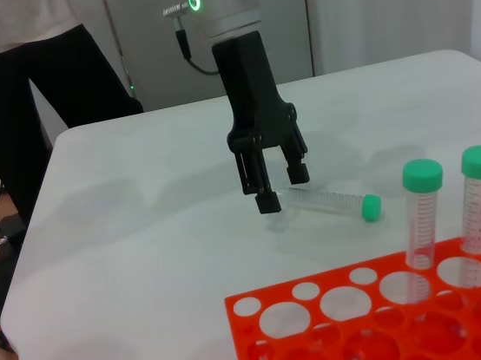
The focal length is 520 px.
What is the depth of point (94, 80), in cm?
144.9
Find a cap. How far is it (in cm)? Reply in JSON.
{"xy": [422, 177], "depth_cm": 29.2}
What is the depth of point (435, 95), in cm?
69.3
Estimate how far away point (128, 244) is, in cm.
49.4
